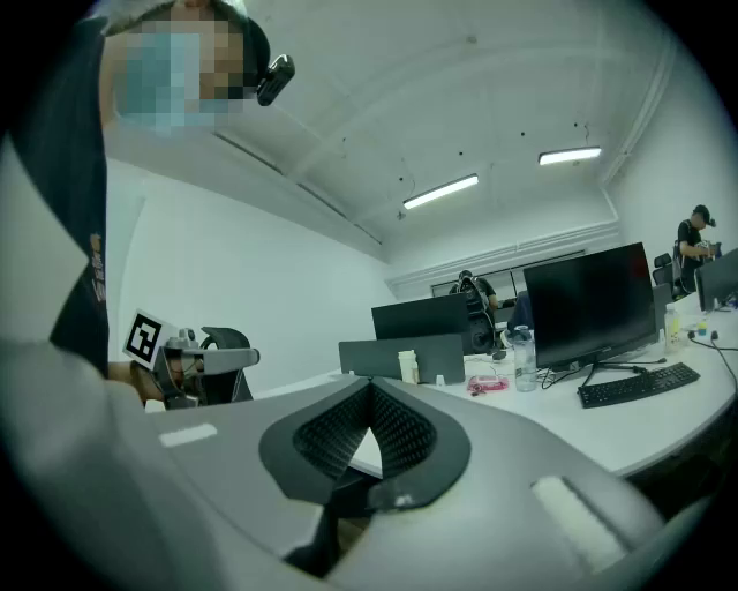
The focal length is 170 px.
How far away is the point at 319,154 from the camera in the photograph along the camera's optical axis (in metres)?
1.959

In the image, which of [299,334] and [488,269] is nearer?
[299,334]

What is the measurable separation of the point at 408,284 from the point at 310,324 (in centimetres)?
267.3

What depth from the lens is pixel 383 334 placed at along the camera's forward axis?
1.151 metres

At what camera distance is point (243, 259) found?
5.198 feet

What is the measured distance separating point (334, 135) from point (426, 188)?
183.3cm

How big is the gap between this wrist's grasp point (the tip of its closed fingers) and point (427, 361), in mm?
839

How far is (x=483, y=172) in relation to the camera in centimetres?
232.8

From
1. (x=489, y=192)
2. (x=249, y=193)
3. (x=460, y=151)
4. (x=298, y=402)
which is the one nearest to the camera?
(x=298, y=402)

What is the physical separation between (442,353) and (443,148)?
279.6cm

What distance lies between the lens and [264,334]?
1.583 meters

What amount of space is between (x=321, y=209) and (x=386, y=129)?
1.628 meters

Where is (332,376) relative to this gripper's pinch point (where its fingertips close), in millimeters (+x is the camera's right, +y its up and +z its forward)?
(-245, -492, 925)

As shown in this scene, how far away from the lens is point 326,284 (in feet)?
8.117

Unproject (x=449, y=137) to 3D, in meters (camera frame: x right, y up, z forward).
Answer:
(1.081, 2.159, 1.845)

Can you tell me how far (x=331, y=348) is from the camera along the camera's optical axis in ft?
7.301

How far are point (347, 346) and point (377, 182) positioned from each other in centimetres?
277.8

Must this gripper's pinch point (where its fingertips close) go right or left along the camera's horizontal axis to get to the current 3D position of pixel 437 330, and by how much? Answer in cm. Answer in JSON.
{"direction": "right", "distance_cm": 39.3}

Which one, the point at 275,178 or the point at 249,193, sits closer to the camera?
the point at 249,193

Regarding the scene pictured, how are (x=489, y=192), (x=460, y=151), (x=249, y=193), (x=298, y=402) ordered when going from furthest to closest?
(x=489, y=192) → (x=460, y=151) → (x=249, y=193) → (x=298, y=402)

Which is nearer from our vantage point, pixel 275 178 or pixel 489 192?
pixel 275 178

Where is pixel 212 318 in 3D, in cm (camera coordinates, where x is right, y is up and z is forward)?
(-141.2, -23.3, 121.4)

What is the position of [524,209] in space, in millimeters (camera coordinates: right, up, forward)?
(2859, 1548, 2467)

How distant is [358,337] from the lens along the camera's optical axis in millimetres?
2696

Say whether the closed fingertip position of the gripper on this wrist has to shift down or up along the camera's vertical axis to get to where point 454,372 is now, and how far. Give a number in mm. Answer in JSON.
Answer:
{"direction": "down", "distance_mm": 335}

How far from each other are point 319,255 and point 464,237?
9.138 feet

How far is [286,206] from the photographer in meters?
2.229
